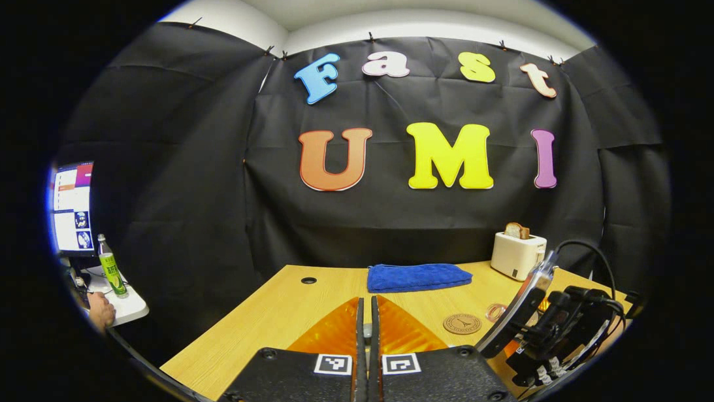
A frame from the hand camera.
Input: Camera distance of pixel <343, 177>?
Output: 0.78 m
Input: Is pixel <485, 303> located more distant from the camera compared to pixel <219, 235>? Yes or no?
Output: no
Input: Depth to pixel <454, 291>, please.
Output: 0.50 m
Input: Camera distance of pixel <254, 176>?
Output: 0.82 m
Input: Checking: how far is pixel <454, 291> from pixel <219, 235>?
Output: 0.85 m
Input: What is the Euclidean distance between pixel <343, 177> and pixel <485, 303>?
Output: 0.67 m
Input: Please tell me the depth of pixel <428, 289> as seen from the camera.
Output: 0.53 m
Input: Quick one: depth of pixel <220, 142>?
Output: 0.70 m
